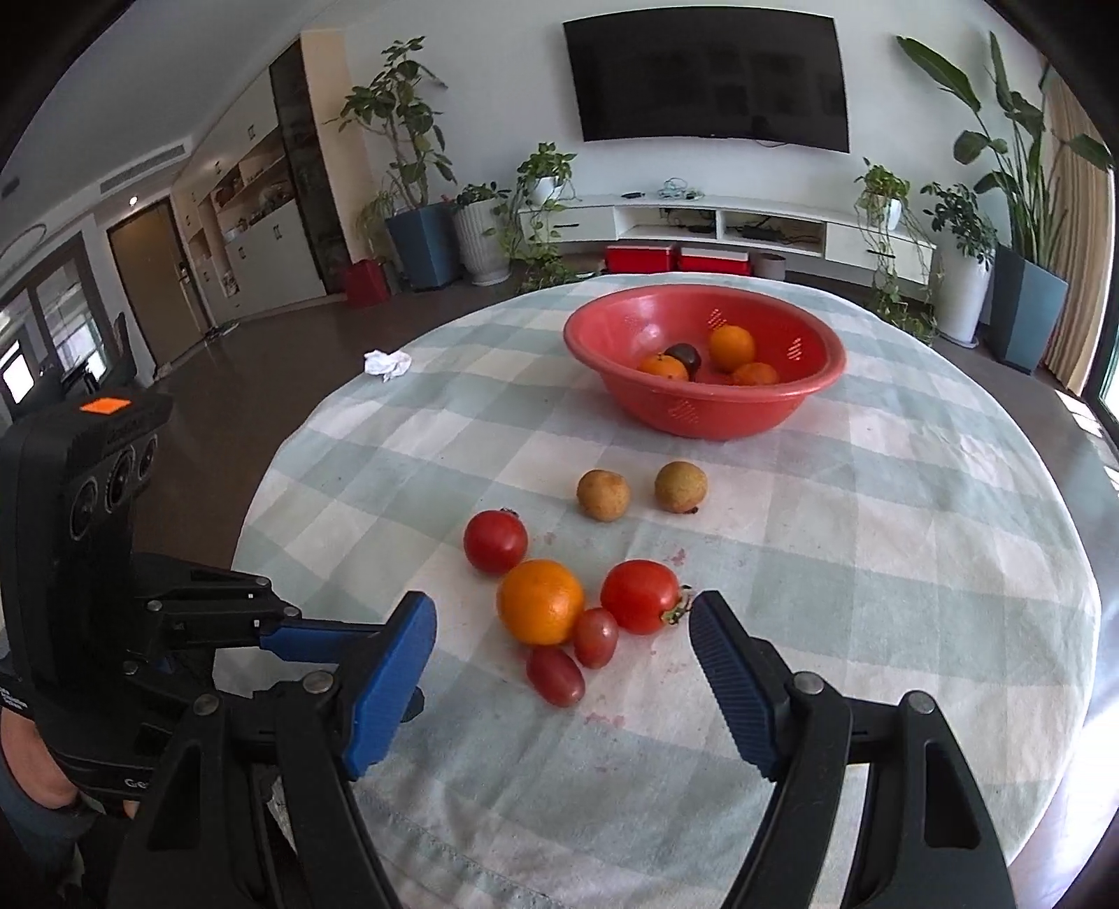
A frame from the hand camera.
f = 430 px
Q: If the camera's far clipping plane were pulled steadily inward, which of the white tissue or the red fruit seen at (495,541) would get clipped first?
A: the white tissue
Q: If an ultrasonic sensor beside the lens pinged both, which echo would return first: the red fruit seen at (495,541) or the white tissue?
A: the red fruit
Q: If someone viewed this photo upside down, would the white tissue look higher than the red fruit seen at (495,541) to them?
A: no
